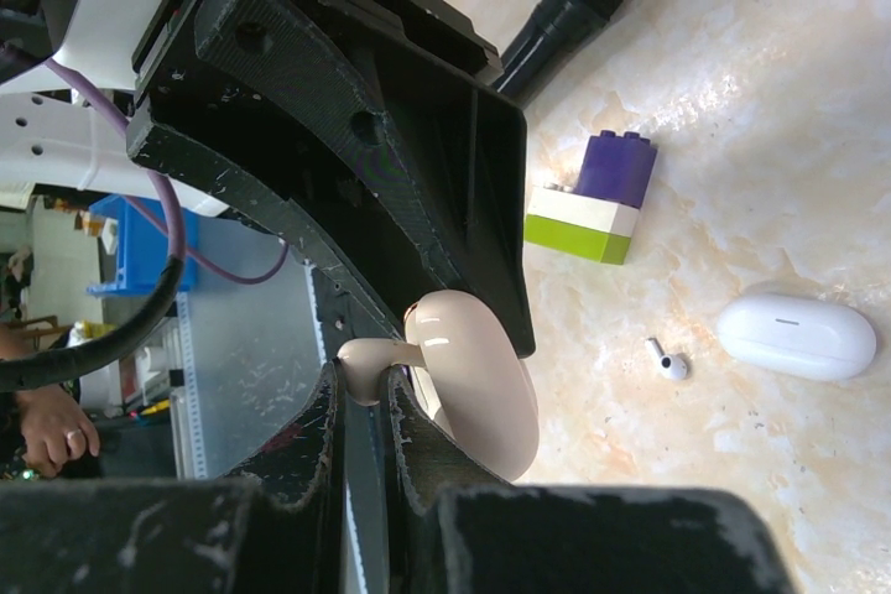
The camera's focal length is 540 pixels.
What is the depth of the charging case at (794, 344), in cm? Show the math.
True span ≈ 3.9 cm
Edges: (789, 374), (804, 298)
Apparent span = √((804 - 789)² + (374 - 298)²) = 77 px
Depth = focal length × true span / apparent span = 540 × 3.9 / 77 = 27.4 cm
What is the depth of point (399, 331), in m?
0.170
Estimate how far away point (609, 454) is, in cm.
36.4
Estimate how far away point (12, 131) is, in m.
0.346
